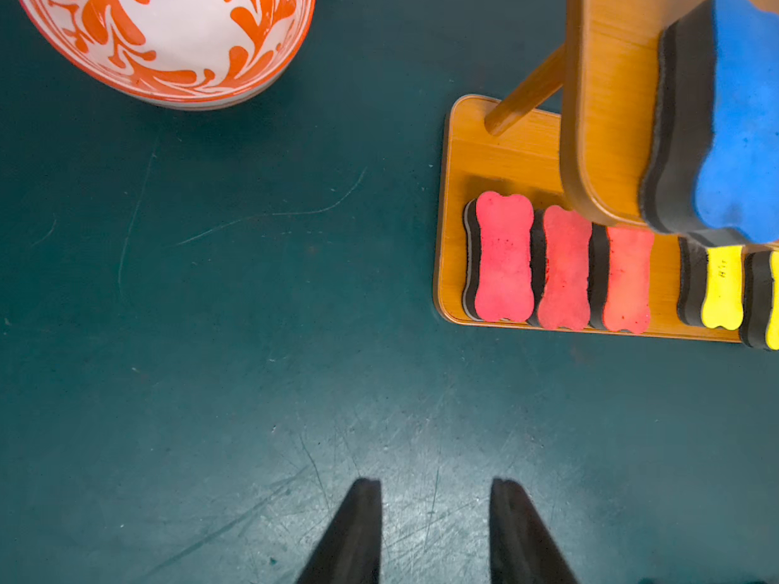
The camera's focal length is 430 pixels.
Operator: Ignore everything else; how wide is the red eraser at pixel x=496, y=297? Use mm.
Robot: About 36 millimeters
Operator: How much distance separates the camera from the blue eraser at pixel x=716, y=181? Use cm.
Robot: About 12.0 centimeters
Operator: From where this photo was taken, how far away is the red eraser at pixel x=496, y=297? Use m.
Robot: About 0.242 meters
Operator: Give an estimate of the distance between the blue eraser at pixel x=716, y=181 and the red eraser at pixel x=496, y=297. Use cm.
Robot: About 13.6 centimeters
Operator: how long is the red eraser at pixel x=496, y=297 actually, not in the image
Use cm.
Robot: About 6.9 centimeters
